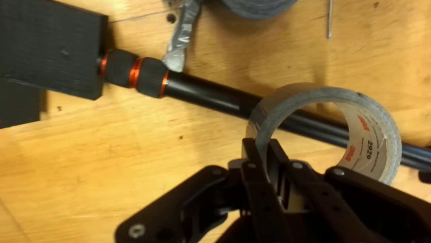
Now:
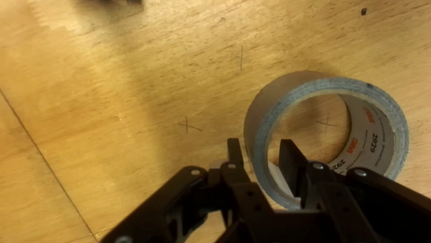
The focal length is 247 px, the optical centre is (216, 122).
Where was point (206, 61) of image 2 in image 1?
[88, 149]
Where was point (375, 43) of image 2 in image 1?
[189, 154]
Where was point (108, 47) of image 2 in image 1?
[28, 134]
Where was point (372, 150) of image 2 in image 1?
moved
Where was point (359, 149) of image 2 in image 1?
moved
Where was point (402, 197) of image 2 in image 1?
on the gripper
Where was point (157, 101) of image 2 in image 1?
[59, 165]
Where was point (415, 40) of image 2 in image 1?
[212, 155]
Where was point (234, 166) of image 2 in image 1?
on the gripper
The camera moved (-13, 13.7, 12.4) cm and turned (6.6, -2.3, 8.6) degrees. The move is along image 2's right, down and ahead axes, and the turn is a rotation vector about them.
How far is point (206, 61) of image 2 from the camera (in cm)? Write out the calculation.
Same point in image 1: (88, 149)
Lens distortion: small
With the camera's turn undone = (88, 149) rotated by (-6.6, 2.3, -8.6) degrees = (105, 196)
Disparity in y = 196 - 61 = 135 px
Pixels from centre = 196 - 122 = 74 px
Depth = (focal length × move down - pixels from centre × move ahead) / disparity = (247 × 13.7 - 74 × 12.4) / 135 = (3383.9 - 917.6) / 135 = 2466.3 / 135 = 18.3 cm
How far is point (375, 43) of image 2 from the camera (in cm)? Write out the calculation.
Same point in image 1: (189, 154)
Lens distortion: small
With the camera's turn undone = (189, 154) rotated by (-6.6, 2.3, -8.6) degrees = (206, 186)
Disparity in x = 206 - 375 = -169 px
Pixels from centre = 206 - 216 = -10 px
Depth = (focal length × move right - pixels from centre × move ahead) / disparity = (247 × (-13) - (-10) × 12.4) / (-169) = (-3211 - (-124)) / (-169) = -3087 / (-169) = 18.3 cm
